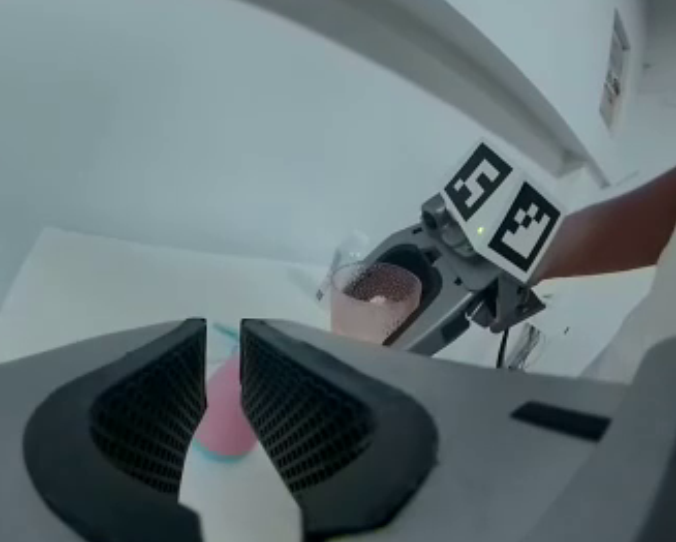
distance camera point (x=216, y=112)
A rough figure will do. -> Point (x=216, y=112) has a depth from the camera of 56 centimeters.
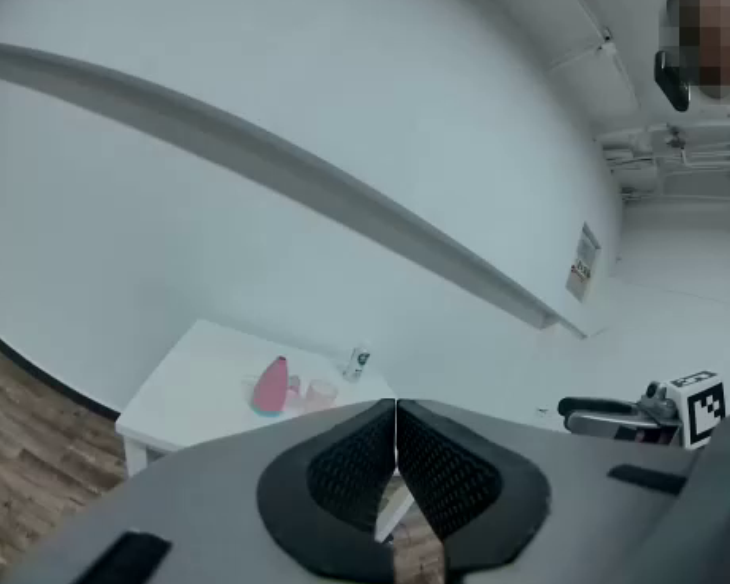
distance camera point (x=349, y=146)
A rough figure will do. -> Point (x=349, y=146) has a depth from the camera of 83 centimeters.
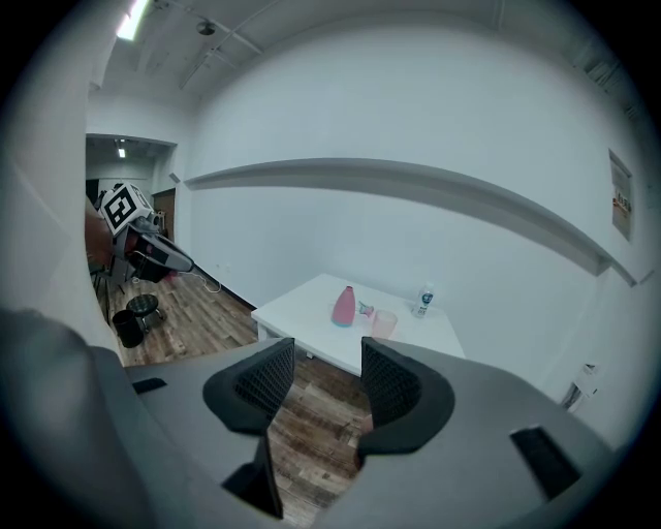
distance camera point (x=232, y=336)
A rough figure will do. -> Point (x=232, y=336) has a depth from the camera of 127 centimeters.
